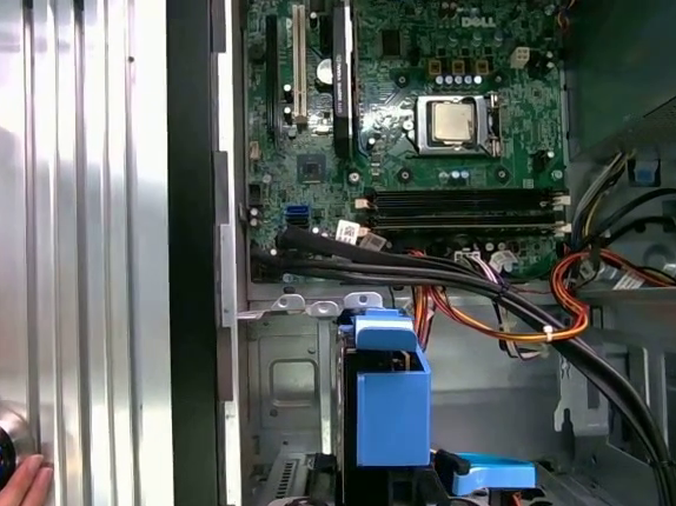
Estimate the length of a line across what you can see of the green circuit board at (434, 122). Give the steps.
Actual span ≈ 24.1 cm
Edge pixels: (248, 124), (560, 121)
Apparent span = √((560 − 248)² + (124 − 121)²) = 312 px
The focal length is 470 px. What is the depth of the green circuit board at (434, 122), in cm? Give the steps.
Depth = focal length × actual span / apparent span = 470 × 24.1 / 312 = 36.3 cm
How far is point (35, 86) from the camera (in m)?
0.368
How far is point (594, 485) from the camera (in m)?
0.327
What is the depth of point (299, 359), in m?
0.362
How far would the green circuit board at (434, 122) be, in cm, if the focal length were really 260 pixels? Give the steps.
Depth = focal length × actual span / apparent span = 260 × 24.1 / 312 = 20.1 cm
